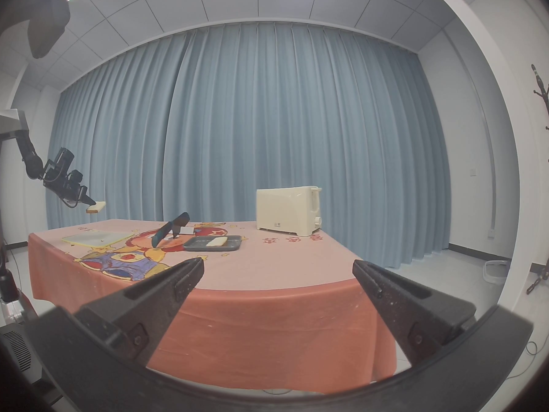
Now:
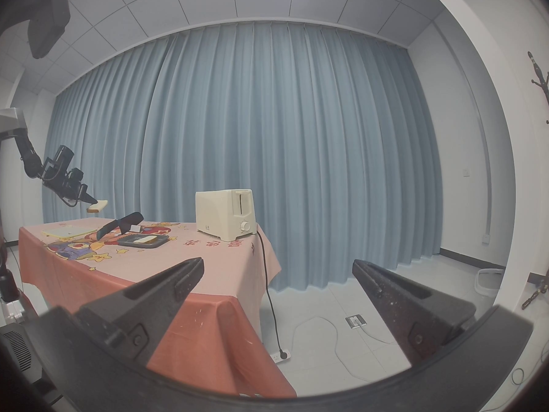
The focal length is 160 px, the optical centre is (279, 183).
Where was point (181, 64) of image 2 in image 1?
[202, 61]
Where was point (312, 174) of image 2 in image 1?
[338, 173]
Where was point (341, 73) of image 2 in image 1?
[361, 77]
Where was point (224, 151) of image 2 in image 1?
[254, 151]
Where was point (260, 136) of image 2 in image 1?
[288, 135]
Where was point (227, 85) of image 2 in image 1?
[253, 84]
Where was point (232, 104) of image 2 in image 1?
[260, 104]
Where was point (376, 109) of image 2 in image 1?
[393, 112]
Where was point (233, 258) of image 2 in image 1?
[332, 248]
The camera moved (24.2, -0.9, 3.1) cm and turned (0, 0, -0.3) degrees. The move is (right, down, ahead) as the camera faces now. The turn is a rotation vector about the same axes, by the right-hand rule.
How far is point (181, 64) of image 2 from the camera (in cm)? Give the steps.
In image 1: (202, 61)
Lens distortion: too large to triangulate
Depth by eye ≈ 126.2 cm
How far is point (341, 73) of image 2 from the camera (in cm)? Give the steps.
In image 1: (361, 77)
Lens distortion: too large to triangulate
Depth by eye ≈ 136.4 cm
